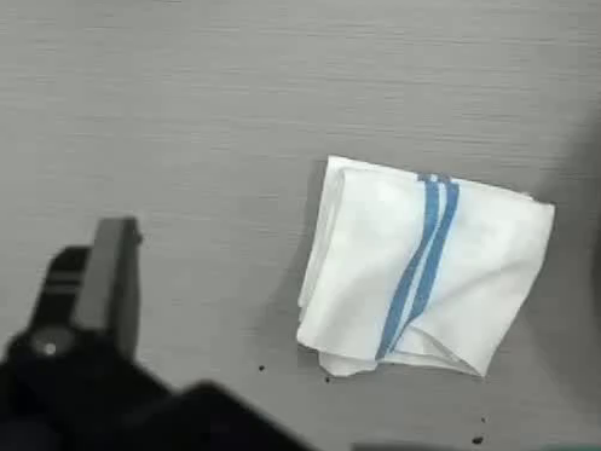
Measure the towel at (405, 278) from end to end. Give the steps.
Actual span ~ 16.2 cm
Endpoints: (309, 258), (521, 303)
Span in the image = sqrt((521 - 309)**2 + (303 - 258)**2) = 217 px
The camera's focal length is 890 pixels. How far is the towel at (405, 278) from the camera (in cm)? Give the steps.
Distance = focal length * actual span / span in the image = 890 * 16.2 / 217 = 66.4 cm
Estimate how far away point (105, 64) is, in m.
0.70
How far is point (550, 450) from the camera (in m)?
0.70
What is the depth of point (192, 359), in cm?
76.1
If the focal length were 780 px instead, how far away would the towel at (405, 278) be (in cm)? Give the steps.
Distance = focal length * actual span / span in the image = 780 * 16.2 / 217 = 58.2 cm
